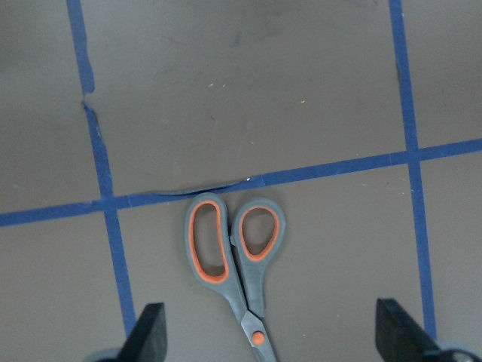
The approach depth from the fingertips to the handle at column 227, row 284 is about 0.104 meters.
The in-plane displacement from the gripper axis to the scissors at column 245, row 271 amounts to 0.011 meters to the left and 0.022 meters down.
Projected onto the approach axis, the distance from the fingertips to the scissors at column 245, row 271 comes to 0.105 meters.
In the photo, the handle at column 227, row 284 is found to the left of the gripper.
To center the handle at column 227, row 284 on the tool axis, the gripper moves 0.025 meters to the left and 0.031 meters down.
